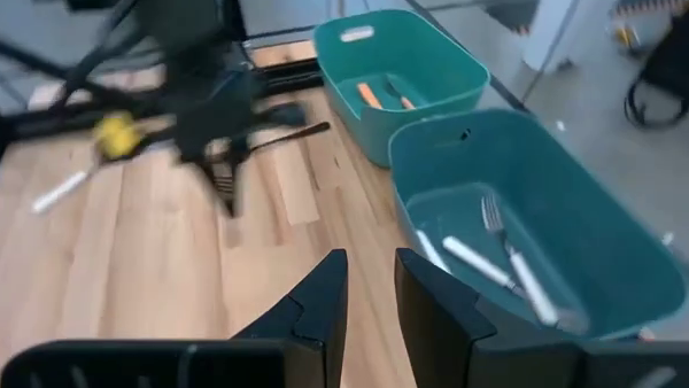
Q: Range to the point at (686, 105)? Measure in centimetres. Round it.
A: 183
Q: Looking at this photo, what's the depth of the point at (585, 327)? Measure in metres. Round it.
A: 0.38
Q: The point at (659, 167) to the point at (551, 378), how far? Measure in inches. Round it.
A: 87
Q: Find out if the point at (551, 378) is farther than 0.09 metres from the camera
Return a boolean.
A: False
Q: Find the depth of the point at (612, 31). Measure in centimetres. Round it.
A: 257
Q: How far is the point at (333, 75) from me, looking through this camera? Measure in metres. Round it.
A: 0.67
